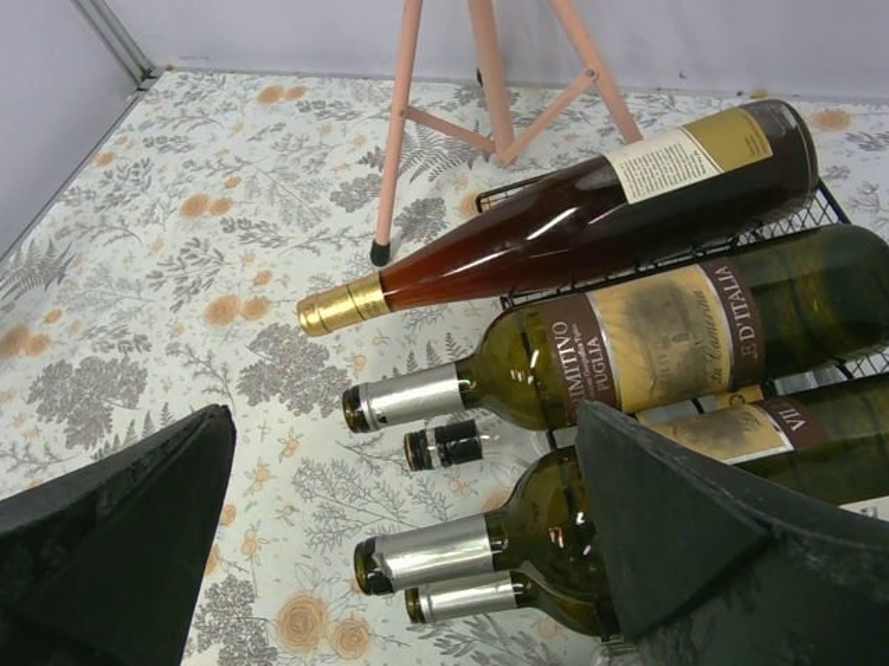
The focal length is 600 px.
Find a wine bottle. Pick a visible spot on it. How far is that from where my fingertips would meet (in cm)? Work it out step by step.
Where the fingertips would meet: pixel (403, 414), depth ≈ 14.9 cm
Wine bottle: pixel (718, 176), depth ≈ 33.5 cm
Forward = object depth − fingertip depth = 33.5 − 14.9 = 18.6 cm
Right of the fingertips ≈ 17.6 cm
Down from the fingertips ≈ -11.0 cm
Straight-line distance = √(forward² + right² + down²) = √(18.6² + 17.6² + (-11.0)²) = 27.9 cm
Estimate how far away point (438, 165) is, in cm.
65.8
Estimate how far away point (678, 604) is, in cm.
9.3
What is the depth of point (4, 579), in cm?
6.6
